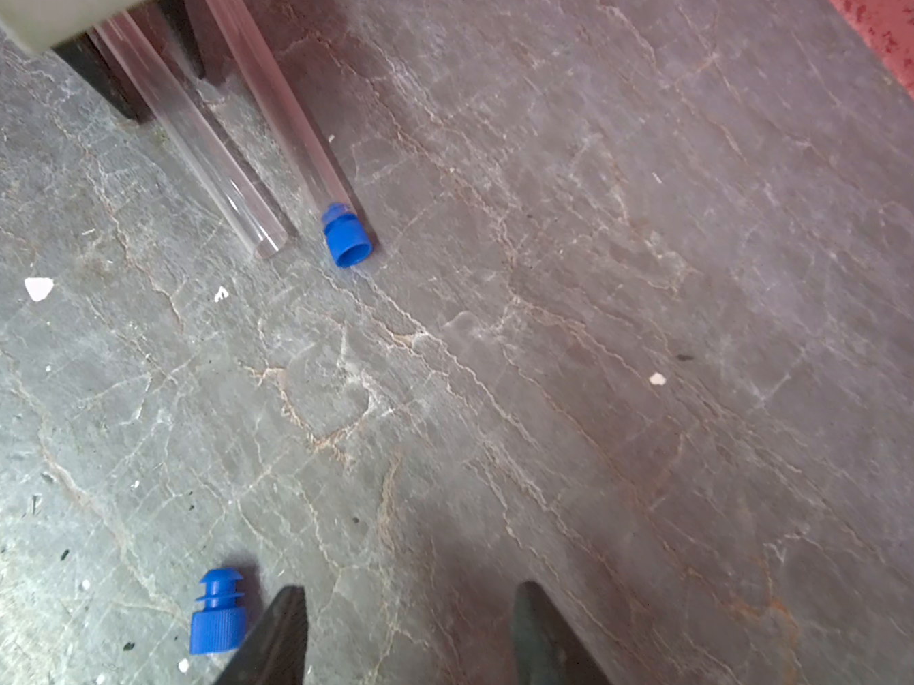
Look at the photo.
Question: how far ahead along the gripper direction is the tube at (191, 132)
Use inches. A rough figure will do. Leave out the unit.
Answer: 6

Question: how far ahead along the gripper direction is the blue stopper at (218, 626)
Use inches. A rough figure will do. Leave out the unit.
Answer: 1

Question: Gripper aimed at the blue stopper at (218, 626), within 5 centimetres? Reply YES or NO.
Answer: NO

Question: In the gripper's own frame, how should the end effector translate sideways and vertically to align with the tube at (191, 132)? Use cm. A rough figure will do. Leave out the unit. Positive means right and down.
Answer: [-9, -8]

